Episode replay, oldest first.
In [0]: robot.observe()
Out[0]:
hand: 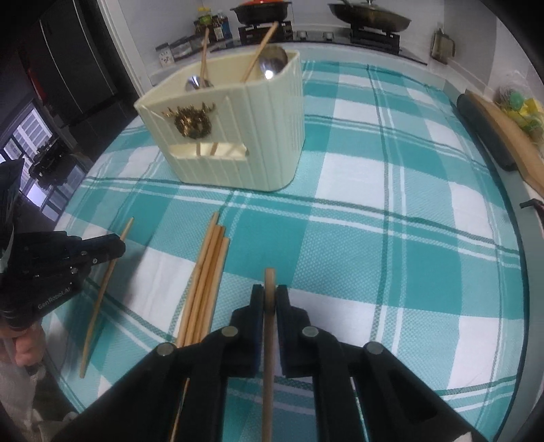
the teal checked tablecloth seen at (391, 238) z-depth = 177 mm
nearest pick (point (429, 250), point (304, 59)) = Point (429, 250)
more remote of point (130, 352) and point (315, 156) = Point (315, 156)
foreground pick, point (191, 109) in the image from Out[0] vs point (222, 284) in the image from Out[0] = Point (191, 109) in the image from Out[0]
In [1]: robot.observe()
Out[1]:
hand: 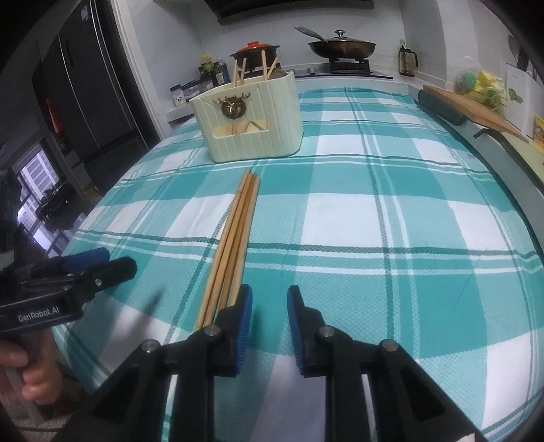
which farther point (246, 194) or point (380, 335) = Point (246, 194)
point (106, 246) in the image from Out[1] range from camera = 263 mm
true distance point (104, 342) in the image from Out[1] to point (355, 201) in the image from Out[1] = 316 mm
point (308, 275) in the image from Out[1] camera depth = 167 mm
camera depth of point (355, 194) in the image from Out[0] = 206 mm
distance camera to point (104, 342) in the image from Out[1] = 149 mm
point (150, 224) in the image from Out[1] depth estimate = 267 mm
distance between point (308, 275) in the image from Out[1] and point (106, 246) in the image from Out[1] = 310 mm
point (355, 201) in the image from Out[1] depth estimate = 212 mm
